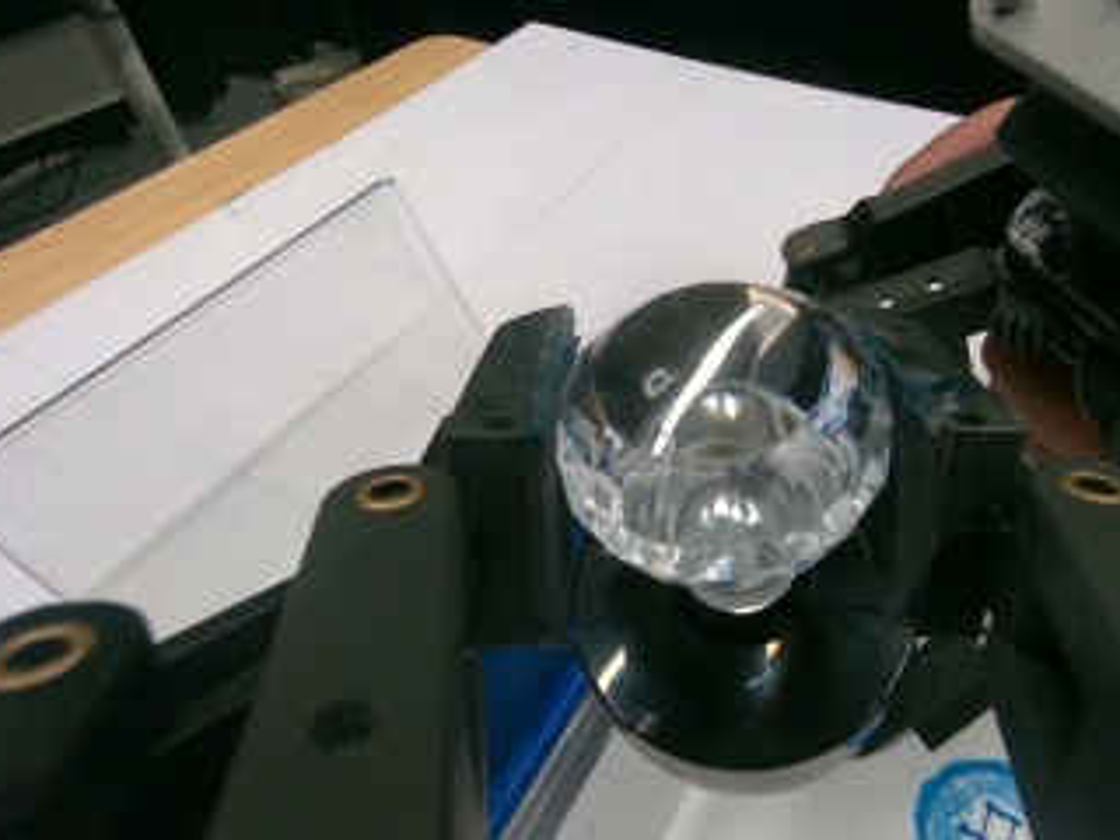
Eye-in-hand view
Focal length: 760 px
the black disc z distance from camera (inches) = 3.8
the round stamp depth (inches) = 7.7
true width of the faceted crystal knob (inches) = 1.5
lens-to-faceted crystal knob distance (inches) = 3.4
